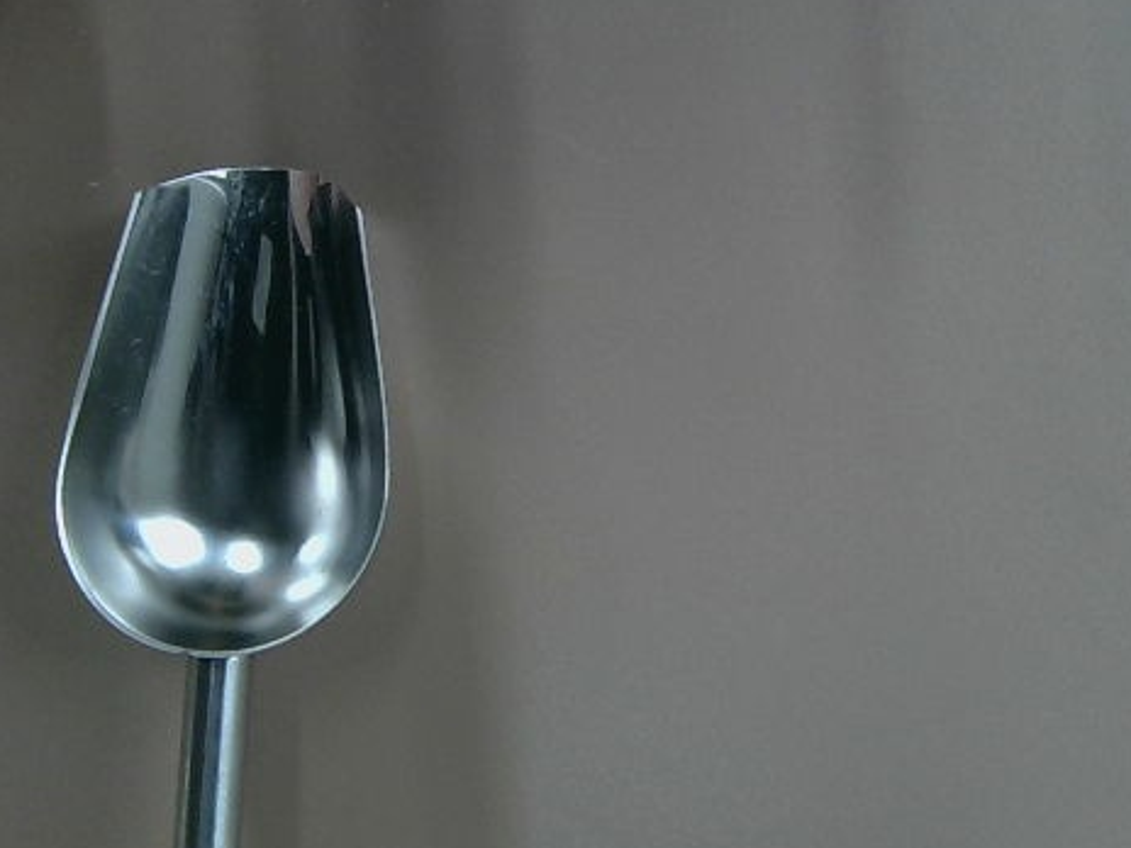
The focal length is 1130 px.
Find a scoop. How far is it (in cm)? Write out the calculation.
Location: (225, 442)
Opposite edges: (58, 533), (346, 597)
Size in the image = √((346 − 58)² + (597 − 533)²) = 295 px
Physical size ≈ 8.7 cm
Distance = focal length × physical size / size in the image = 1130 × 8.7 / 295 = 33.3 cm
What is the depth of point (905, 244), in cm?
35.8
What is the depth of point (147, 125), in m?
0.361
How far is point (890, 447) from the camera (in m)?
0.365
